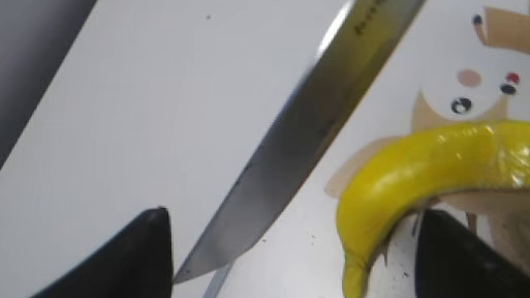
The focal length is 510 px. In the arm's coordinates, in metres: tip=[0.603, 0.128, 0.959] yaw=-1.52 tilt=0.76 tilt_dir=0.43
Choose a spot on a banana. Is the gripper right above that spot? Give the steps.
Banana: at (498, 154)
Going straight down, the gripper lands at: (396, 274)
Error right in the picture ≈ 0.057 m
Error up in the picture ≈ 0.055 m
Picture right, in the arm's axes = (cos(yaw), sin(yaw)) = (cos(-1.52), sin(-1.52)) = (0.051, -0.999)
Picture up, in the arm's axes = (-sin(yaw), cos(yaw)) = (0.999, 0.051)
Move = error right * picture right + error up * picture up = 0.057 * (0.051, -0.999) + 0.055 * (0.999, 0.051) = (0.058, -0.054) m
Goal = tip + move = (0.603, 0.128) + (0.058, -0.054) = (0.661, 0.074) m
Distance to move = sqrt(0.058^2 + (-0.054)^2) = 0.079 m
Lined up (within 0.02 m)? 0.079 >= 0.02, so no
